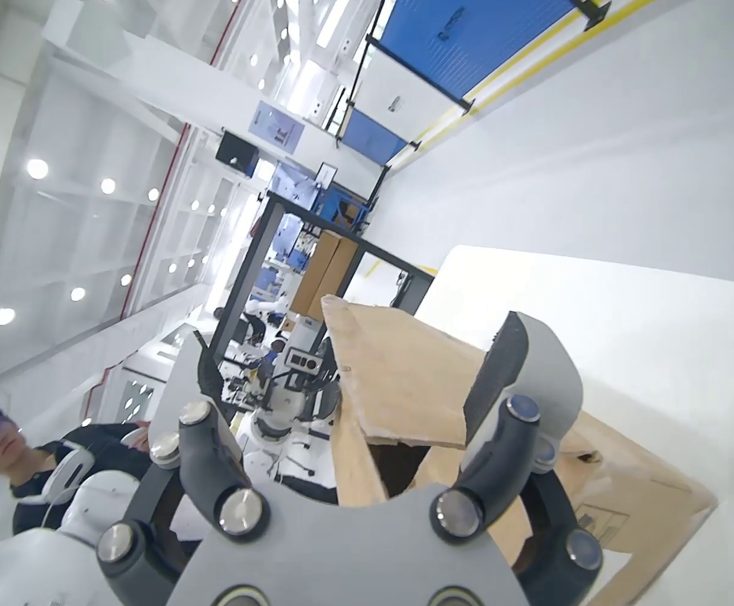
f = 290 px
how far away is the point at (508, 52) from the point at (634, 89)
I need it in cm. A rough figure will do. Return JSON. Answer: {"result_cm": 138}
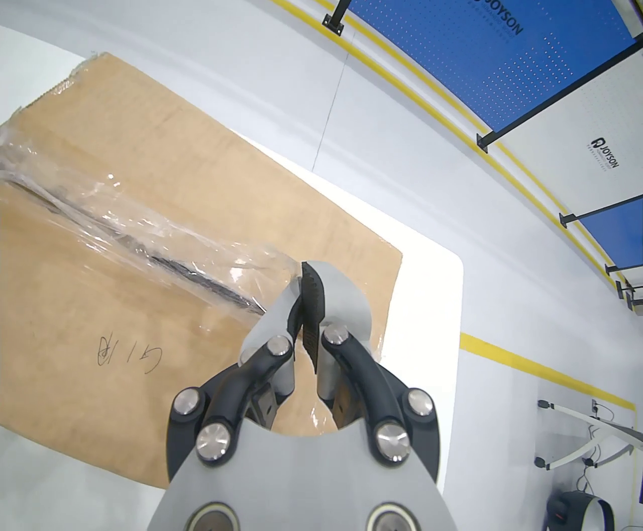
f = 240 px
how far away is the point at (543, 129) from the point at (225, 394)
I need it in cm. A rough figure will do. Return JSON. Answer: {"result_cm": 267}
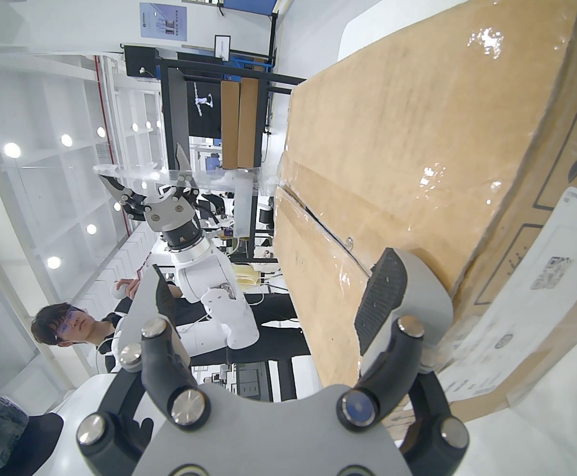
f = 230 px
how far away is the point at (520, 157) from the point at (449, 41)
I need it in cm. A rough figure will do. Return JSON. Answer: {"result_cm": 6}
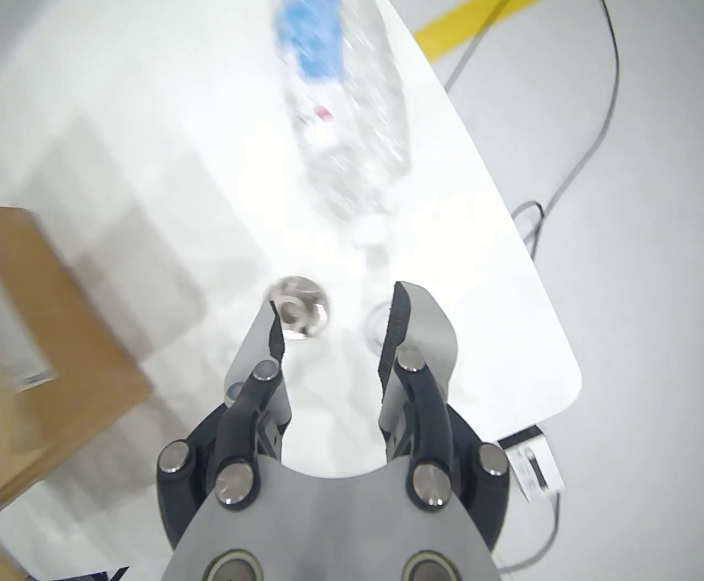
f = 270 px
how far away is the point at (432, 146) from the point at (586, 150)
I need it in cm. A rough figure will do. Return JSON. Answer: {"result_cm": 80}
